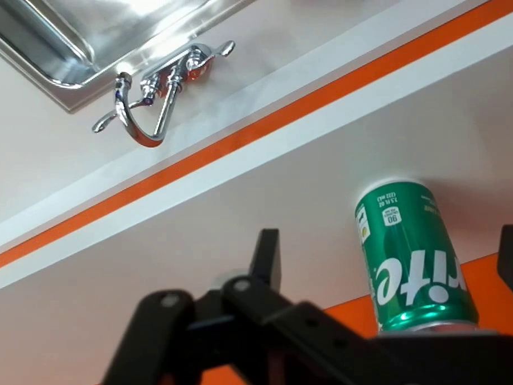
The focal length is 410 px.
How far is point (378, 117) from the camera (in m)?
0.235
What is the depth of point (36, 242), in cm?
87.4
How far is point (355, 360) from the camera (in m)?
0.079
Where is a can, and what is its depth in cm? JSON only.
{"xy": [422, 299], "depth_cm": 21.4}
